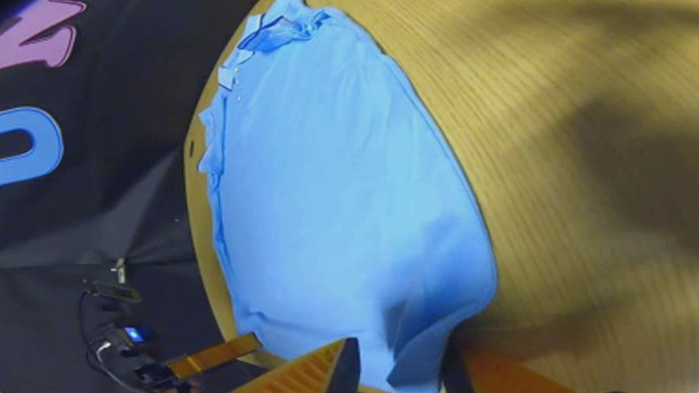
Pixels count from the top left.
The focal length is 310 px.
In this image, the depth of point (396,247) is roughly 16 centimeters.
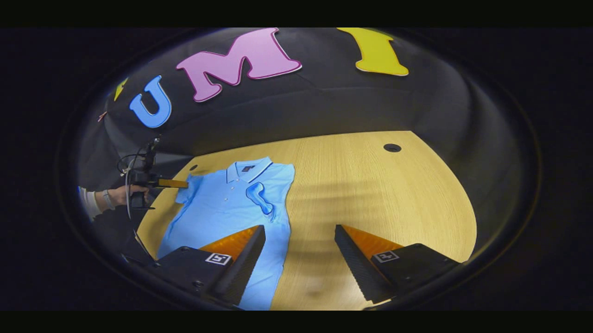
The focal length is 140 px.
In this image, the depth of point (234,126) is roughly 49 centimeters.
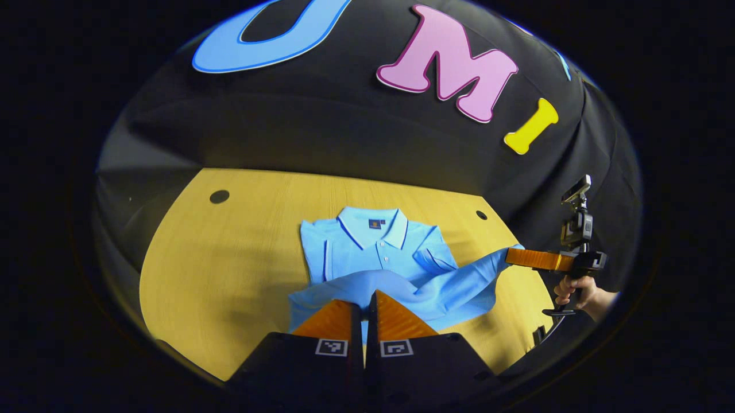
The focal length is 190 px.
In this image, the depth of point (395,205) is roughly 52 centimeters.
